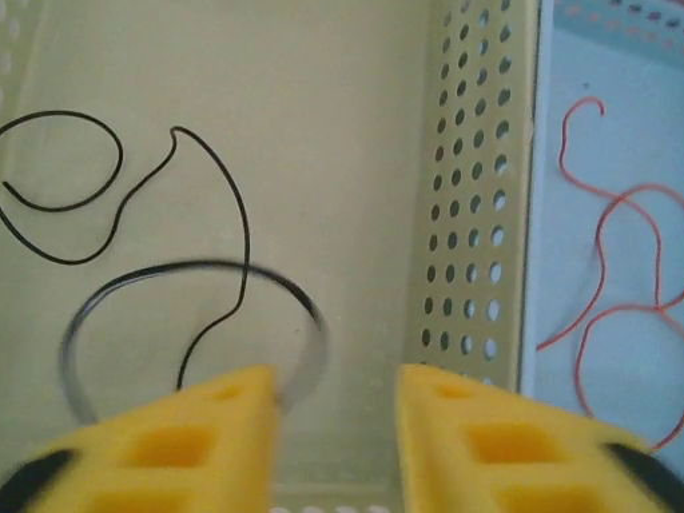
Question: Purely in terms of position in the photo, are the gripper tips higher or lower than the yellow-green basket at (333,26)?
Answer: lower

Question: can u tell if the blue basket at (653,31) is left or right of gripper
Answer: right

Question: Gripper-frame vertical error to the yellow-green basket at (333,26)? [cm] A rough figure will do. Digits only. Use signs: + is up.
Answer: 3

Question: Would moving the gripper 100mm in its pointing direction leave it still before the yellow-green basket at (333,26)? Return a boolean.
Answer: true

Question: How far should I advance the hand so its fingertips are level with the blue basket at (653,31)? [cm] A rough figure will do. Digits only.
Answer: 26

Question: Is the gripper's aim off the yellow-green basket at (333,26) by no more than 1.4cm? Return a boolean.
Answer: false

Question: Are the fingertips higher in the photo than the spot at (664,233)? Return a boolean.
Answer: false

